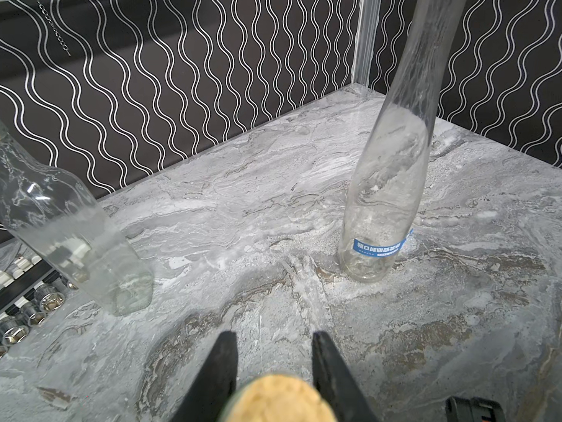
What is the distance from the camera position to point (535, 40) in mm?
461

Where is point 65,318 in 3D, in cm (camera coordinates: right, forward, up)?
(-29.4, 35.3, -13.7)

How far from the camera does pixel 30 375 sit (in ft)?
1.020

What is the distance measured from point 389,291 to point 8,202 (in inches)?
16.18

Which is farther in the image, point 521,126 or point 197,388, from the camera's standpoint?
point 521,126

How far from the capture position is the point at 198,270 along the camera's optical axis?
1.276 feet

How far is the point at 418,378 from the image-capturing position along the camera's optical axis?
28.7 cm

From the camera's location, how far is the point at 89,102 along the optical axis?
1.453 ft

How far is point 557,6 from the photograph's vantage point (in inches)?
16.64

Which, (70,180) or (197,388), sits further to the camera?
(70,180)

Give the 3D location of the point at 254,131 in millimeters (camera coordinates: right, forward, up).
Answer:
(-65, 624, 183)

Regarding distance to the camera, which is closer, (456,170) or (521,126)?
(456,170)

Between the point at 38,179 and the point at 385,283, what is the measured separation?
39.5 cm

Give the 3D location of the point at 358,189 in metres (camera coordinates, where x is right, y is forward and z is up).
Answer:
(0.081, 0.270, 0.022)

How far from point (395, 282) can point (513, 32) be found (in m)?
0.511

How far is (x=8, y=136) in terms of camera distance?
0.650 ft

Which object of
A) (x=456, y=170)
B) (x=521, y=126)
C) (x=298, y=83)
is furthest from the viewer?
(x=298, y=83)

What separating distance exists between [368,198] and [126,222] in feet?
1.364

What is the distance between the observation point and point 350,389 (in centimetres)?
6.7

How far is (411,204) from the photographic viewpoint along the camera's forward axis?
0.848 feet

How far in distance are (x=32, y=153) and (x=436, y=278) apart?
2.192 ft

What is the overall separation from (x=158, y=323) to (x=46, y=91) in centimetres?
38.9

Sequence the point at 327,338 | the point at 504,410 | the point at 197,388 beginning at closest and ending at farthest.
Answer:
the point at 197,388
the point at 327,338
the point at 504,410
